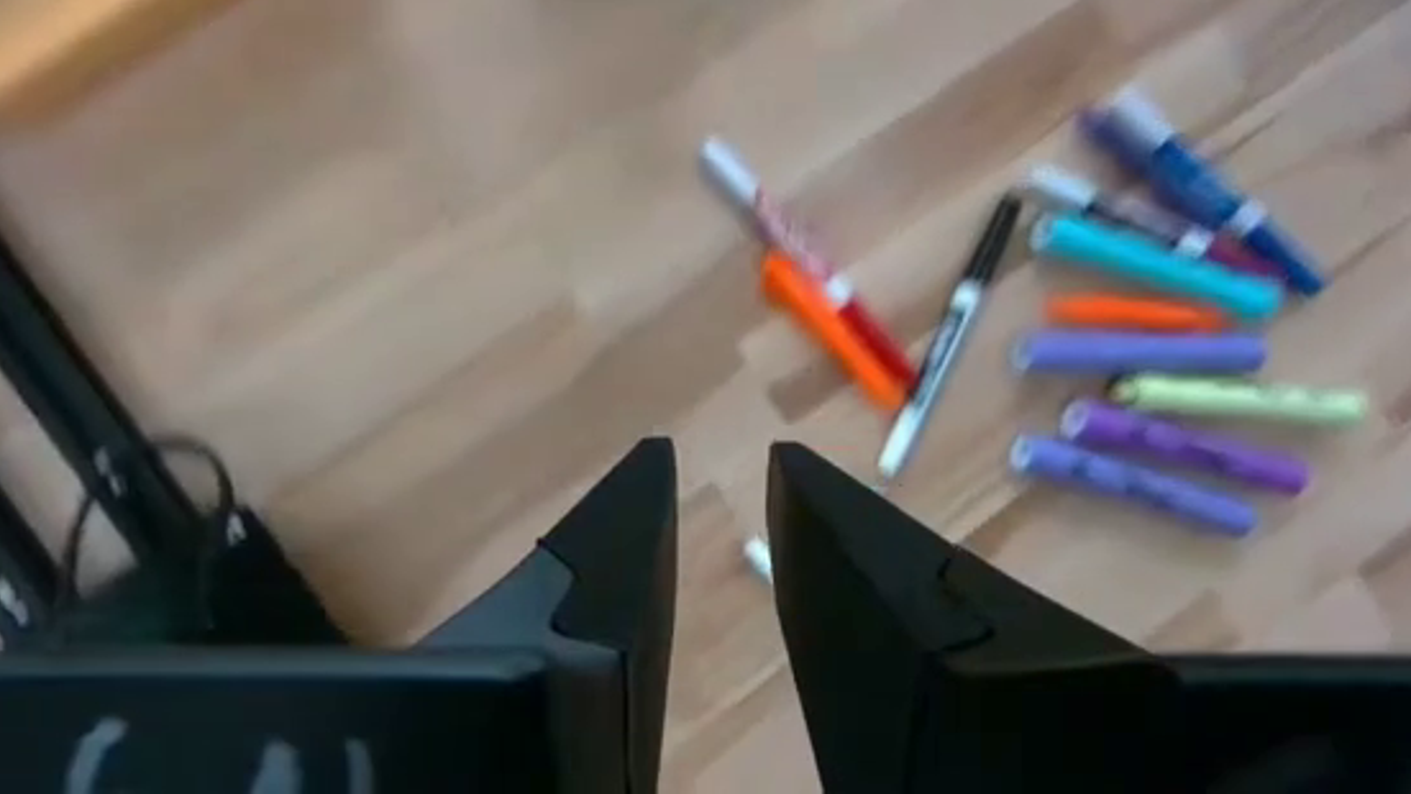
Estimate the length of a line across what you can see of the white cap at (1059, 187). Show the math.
Physical span ≈ 3.3 cm
Edge pixels: (1026, 176), (1094, 199)
Span in pixels = √((1094 - 1026)² + (199 - 176)²) = 72 px
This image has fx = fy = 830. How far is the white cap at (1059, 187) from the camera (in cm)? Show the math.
Distance from the camera = focal length · physical span / span in pixels = 830 · 3.3 / 72 = 38.0 cm
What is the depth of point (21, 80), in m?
0.29
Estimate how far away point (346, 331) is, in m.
0.33
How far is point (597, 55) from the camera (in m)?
0.35
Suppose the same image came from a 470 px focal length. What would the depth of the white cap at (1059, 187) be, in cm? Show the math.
Distance from the camera = focal length · physical span / span in pixels = 470 · 3.3 / 72 = 21.5 cm
